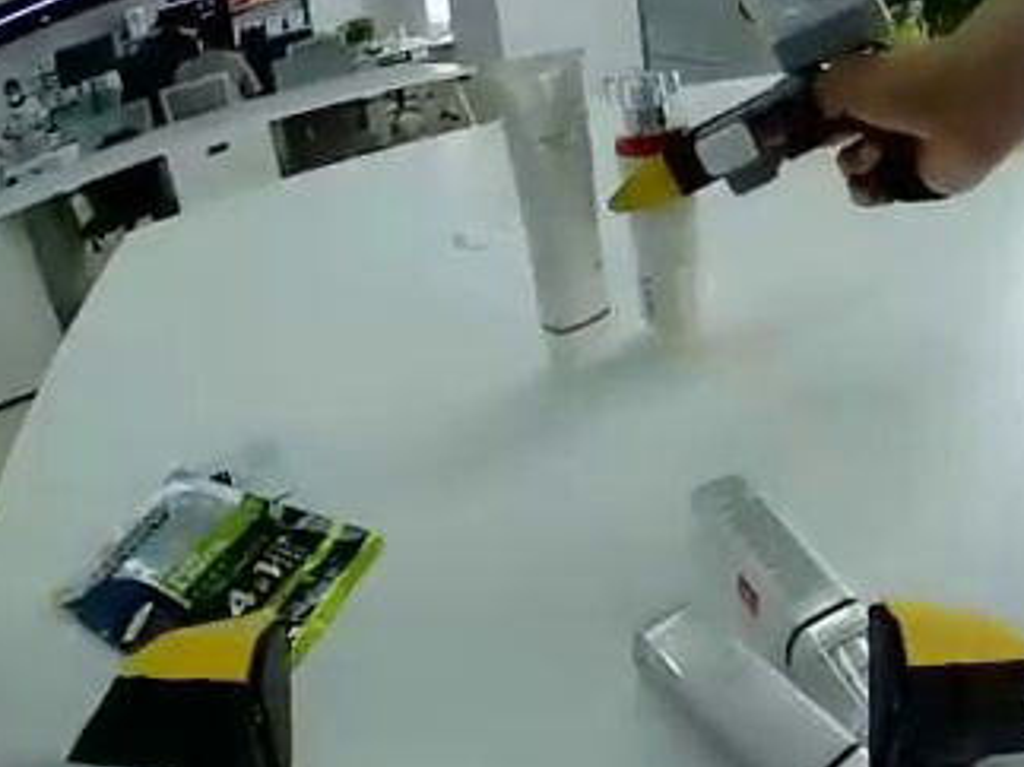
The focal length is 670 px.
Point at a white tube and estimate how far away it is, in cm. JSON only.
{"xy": [534, 90], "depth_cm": 33.1}
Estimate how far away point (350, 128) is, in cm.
310.7
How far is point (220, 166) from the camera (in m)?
2.06
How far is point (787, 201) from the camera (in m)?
0.63
